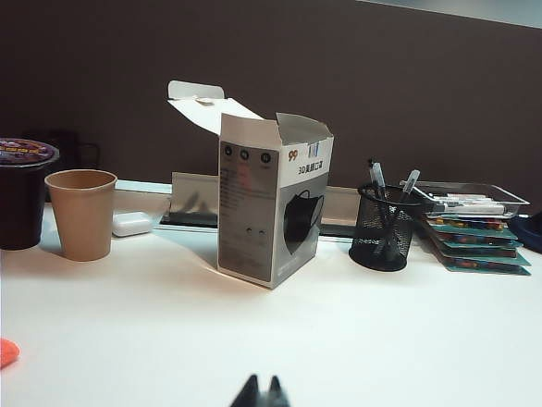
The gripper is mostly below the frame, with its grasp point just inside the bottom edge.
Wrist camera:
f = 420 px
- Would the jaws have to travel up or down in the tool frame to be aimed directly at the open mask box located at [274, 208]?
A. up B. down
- B. down
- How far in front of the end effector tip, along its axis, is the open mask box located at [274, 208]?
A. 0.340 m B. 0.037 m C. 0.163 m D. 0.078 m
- A. 0.340 m
